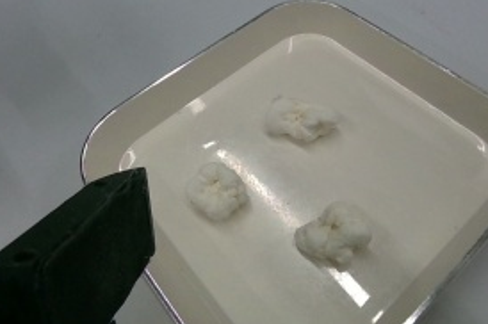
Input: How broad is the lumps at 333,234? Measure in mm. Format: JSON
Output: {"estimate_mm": 25}
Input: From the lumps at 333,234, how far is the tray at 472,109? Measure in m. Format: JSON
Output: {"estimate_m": 0.086}
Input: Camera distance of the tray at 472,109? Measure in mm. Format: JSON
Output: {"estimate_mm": 171}
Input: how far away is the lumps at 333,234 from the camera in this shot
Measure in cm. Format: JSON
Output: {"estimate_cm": 14.2}
